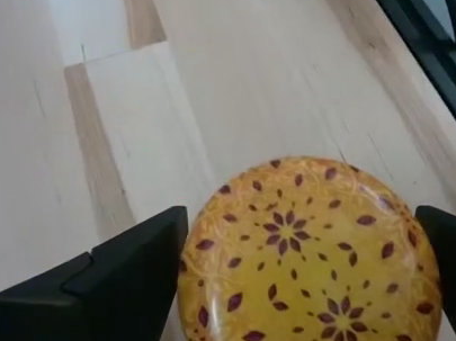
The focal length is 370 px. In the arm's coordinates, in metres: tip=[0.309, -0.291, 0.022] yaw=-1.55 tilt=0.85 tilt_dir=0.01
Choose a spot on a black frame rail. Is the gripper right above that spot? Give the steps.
Black frame rail: at (437, 59)
Where the gripper would land: (303, 225)
Offset right in the picture ≈ 0.066 m
Offset up in the picture ≈ 0.083 m
Picture right, in the arm's axes = (cos(yaw), sin(yaw)) = (cos(-1.55), sin(-1.55)) = (0.021, -1.000)
Picture up, in the arm's axes = (-sin(yaw), cos(yaw)) = (1.000, 0.021)
Move = offset right × picture right + offset up × picture up = 0.066 × (0.021, -1.000) + 0.083 × (1.000, 0.021) = (0.084, -0.064) m
New position = tip + move = (0.309, -0.291) + (0.084, -0.064) = (0.393, -0.355) m
Distance to move = √(0.084² + (-0.064)²) = 0.106 m
Lined up (within 0.02 m)? 0.106 ≥ 0.02, so no
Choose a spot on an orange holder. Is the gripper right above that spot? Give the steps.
Orange holder: at (307, 260)
Where the gripper would land: (303, 225)
Offset right in the picture ≈ -0.001 m
Offset up in the picture ≈ -0.016 m
Picture right, in the arm's axes = (cos(yaw), sin(yaw)) = (cos(-1.55), sin(-1.55)) = (0.021, -1.000)
Picture up, in the arm's axes = (-sin(yaw), cos(yaw)) = (1.000, 0.021)
Move = offset right × picture right + offset up × picture up = -0.001 × (0.021, -1.000) + (-0.016) × (1.000, 0.021) = (-0.016, 0.001) m
New position = tip + move = (0.309, -0.291) + (-0.016, 0.001) = (0.293, -0.290) m
Distance to move = √((-0.016)² + 0.001²) = 0.016 m
Lined up (within 0.02 m)? 0.016 < 0.02, so yes
